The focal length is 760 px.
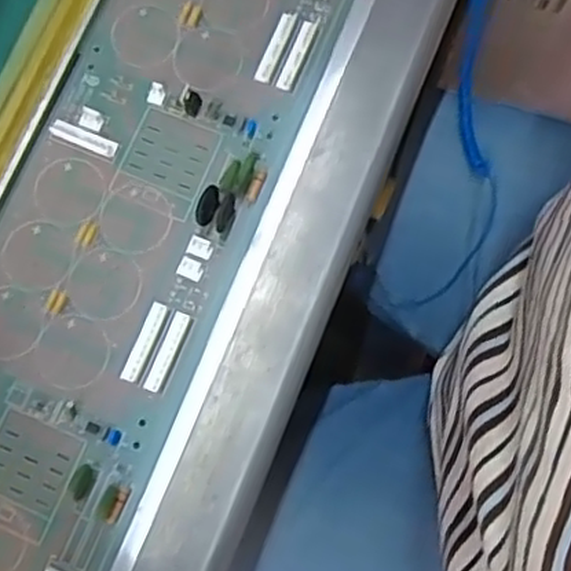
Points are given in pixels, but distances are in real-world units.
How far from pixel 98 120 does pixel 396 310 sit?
0.28 meters

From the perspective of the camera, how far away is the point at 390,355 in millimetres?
765

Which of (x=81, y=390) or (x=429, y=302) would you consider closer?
(x=81, y=390)

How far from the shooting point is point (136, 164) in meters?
0.38

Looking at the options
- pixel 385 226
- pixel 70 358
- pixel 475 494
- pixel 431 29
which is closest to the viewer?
pixel 475 494

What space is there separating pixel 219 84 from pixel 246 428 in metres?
0.17

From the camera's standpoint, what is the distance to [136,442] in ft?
1.18

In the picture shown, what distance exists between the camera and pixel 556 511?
0.26 metres

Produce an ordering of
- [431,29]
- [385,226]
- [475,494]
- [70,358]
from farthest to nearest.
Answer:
[385,226] → [431,29] → [70,358] → [475,494]

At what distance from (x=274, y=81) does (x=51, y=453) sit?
8.45 inches

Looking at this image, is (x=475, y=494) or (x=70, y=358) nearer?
(x=475, y=494)

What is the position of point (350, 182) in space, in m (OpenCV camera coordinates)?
(0.032, -0.051, 0.378)

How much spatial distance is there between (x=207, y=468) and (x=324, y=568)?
19.6 cm

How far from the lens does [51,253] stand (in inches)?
14.76

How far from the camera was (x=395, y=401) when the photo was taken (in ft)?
1.80

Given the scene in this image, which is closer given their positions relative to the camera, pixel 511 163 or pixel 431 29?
pixel 431 29

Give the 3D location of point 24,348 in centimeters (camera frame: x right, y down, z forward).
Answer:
(-12.8, 3.1, 36.8)

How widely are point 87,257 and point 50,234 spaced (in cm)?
2.3

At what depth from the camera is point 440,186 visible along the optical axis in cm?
53.2

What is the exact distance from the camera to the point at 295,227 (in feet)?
1.20

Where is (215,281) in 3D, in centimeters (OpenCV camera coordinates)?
(-3.4, -0.2, 37.3)

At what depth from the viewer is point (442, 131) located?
1.738ft

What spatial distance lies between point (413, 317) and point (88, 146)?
0.28 metres
